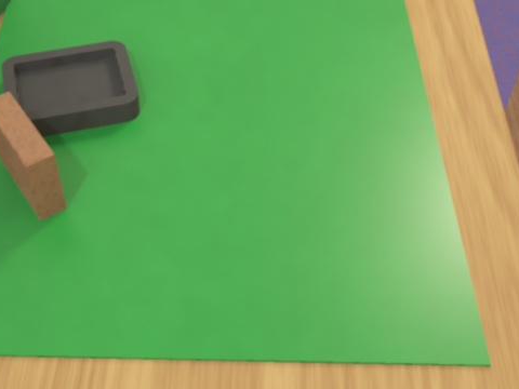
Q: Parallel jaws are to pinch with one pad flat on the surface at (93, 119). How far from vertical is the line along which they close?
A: about 90 degrees
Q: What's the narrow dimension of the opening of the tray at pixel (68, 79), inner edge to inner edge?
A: about 4.8 centimeters
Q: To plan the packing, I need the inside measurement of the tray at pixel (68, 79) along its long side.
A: about 6.6 centimeters
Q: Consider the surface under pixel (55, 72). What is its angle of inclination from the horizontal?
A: about 1 degree
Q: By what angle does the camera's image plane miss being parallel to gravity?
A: about 50 degrees
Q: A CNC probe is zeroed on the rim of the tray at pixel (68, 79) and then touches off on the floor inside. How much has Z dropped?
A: about 0.8 centimeters
